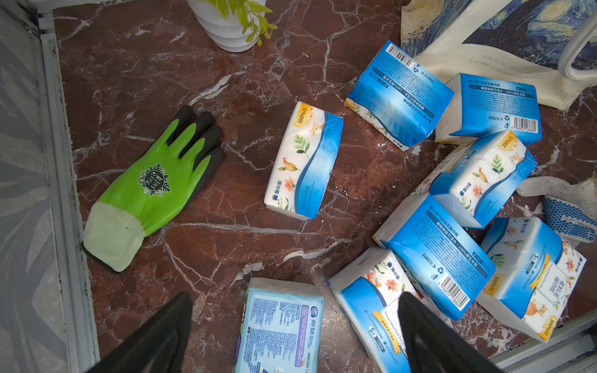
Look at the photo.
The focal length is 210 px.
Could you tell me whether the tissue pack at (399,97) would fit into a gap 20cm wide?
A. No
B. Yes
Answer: B. Yes
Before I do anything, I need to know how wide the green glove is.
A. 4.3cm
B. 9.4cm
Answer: B. 9.4cm
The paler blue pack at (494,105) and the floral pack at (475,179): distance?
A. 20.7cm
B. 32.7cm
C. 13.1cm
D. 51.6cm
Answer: C. 13.1cm
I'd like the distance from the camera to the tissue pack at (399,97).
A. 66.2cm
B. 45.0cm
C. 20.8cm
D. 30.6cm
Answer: D. 30.6cm
